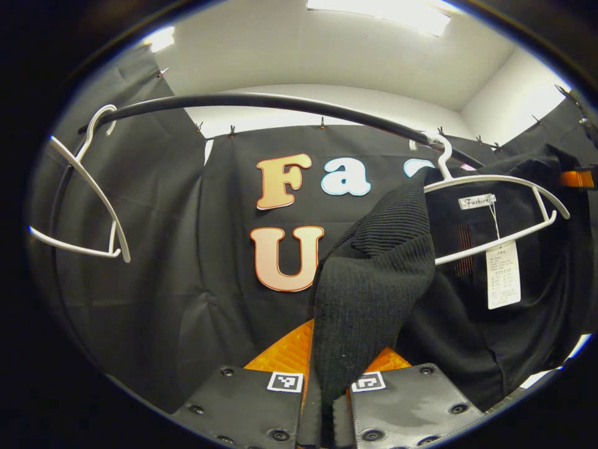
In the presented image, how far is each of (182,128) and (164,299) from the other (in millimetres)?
916

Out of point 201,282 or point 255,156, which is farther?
point 255,156

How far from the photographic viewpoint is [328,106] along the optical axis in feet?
0.607

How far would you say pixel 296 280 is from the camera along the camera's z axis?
31.34 inches

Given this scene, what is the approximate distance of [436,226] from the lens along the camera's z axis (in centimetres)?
17.4

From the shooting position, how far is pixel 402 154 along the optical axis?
899 mm

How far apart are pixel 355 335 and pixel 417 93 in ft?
8.321

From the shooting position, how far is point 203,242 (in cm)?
87.1

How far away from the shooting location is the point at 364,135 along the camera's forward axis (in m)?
0.985

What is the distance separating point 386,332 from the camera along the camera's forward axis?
0.263 ft

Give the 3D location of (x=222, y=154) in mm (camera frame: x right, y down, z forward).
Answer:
(-470, -471, 1071)

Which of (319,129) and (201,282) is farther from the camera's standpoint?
(319,129)

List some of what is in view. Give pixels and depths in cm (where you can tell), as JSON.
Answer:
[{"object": "black rail", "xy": [279, 103], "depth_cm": 18.4}, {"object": "white hanger", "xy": [493, 209]}, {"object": "black knit garment", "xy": [365, 280], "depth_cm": 9.9}, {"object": "white paper tag", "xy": [503, 274]}]

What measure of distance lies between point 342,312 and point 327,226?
29.60 inches

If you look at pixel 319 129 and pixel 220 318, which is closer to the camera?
pixel 220 318

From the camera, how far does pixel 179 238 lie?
77.1 cm

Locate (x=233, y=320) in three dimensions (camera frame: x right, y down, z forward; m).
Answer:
(-0.323, 0.505, 0.804)

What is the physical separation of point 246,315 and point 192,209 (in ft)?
2.045
